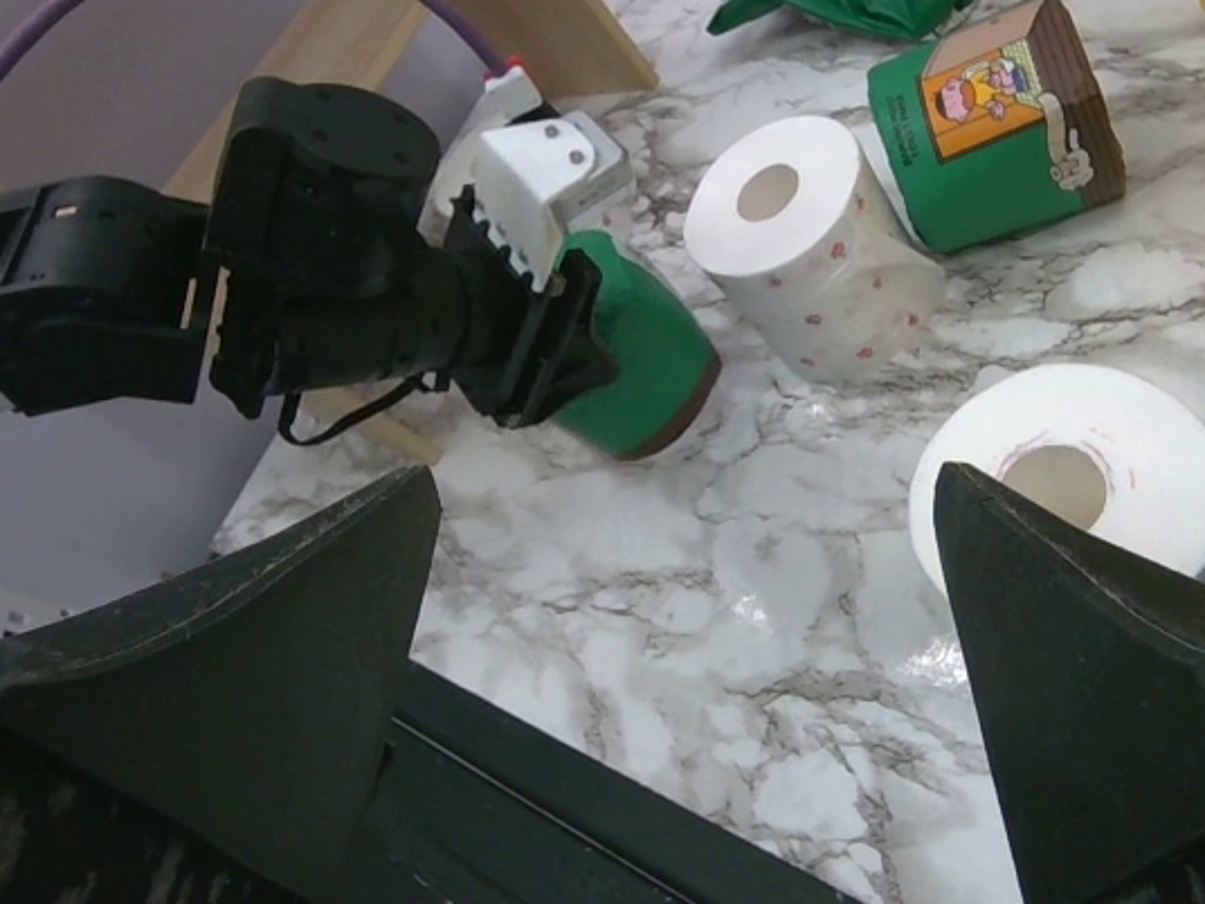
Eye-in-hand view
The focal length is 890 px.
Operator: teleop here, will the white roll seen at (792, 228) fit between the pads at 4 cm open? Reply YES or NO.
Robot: NO
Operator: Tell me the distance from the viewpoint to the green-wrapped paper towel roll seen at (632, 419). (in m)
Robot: The camera is 0.546 m from the green-wrapped paper towel roll seen at (632, 419).
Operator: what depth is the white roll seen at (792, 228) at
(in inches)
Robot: 17.9 in.
